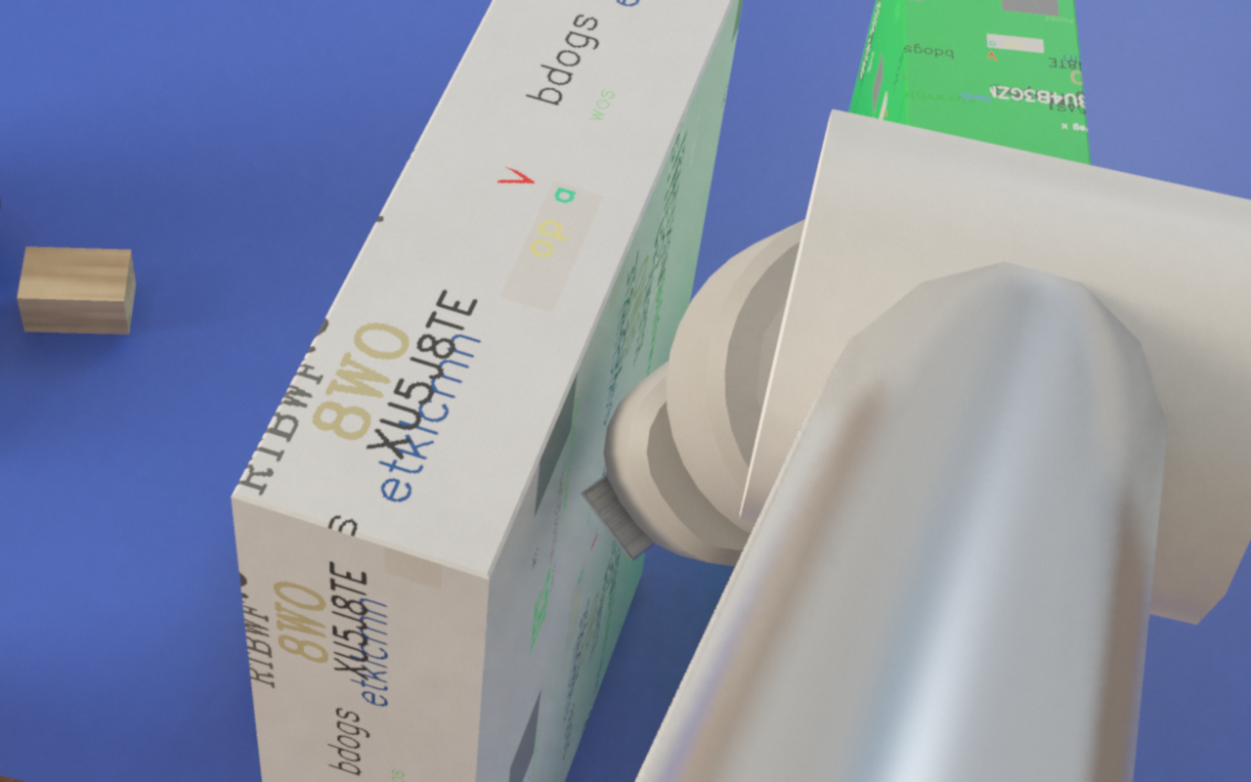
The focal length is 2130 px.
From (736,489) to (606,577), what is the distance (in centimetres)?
27.6

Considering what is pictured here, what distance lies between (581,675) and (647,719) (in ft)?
0.27

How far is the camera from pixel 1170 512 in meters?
0.31

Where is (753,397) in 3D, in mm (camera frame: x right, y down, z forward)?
(24, 1, 400)

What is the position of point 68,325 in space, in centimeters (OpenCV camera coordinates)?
(-22.1, -2.6, 84.6)

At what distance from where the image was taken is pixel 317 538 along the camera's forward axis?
45.0cm

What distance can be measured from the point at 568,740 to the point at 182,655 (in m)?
0.15

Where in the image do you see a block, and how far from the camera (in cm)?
(76, 290), 83.6 cm

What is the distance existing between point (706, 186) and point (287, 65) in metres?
0.38

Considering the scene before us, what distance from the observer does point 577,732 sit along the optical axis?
740 mm

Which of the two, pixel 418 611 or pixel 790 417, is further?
pixel 418 611

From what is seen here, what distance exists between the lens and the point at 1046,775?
0.20 meters

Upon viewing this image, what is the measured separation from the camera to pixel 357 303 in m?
0.48

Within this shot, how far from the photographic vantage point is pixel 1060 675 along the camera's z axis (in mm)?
216

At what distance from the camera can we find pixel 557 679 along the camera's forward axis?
2.058 feet

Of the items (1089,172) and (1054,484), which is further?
(1089,172)

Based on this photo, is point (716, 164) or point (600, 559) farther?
point (716, 164)

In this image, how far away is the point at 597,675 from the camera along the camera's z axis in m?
0.75
